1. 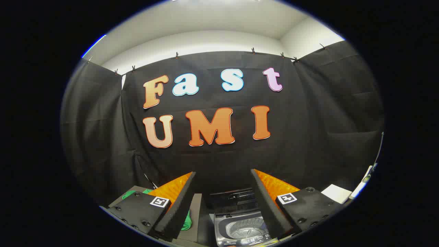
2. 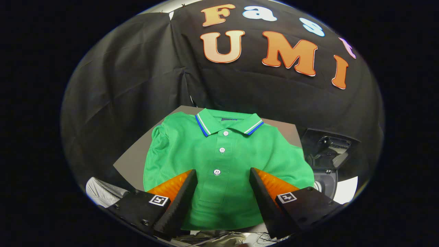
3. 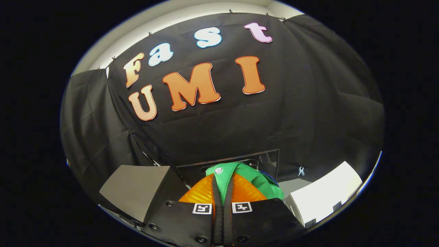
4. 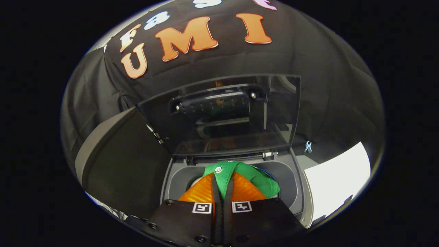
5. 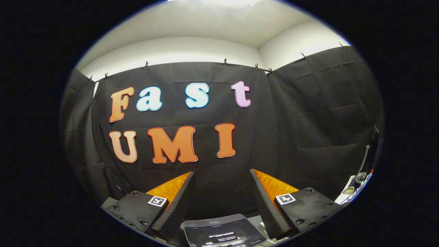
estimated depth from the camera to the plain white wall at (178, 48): 1050 mm
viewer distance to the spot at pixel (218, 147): 903 mm
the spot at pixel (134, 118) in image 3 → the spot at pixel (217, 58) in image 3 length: 1008 mm
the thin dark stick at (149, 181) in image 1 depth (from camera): 927 mm
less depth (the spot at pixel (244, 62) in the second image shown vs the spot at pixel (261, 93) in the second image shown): The spot at pixel (244, 62) in the second image shown
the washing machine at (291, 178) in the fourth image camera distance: 217 mm
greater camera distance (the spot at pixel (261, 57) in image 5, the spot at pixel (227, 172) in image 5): The spot at pixel (261, 57) in image 5
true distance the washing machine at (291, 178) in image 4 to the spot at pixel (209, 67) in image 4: 717 mm
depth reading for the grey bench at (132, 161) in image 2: 199 mm
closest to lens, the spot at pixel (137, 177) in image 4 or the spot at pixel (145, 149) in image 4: The spot at pixel (137, 177) in image 4
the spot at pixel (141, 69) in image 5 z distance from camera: 777 mm
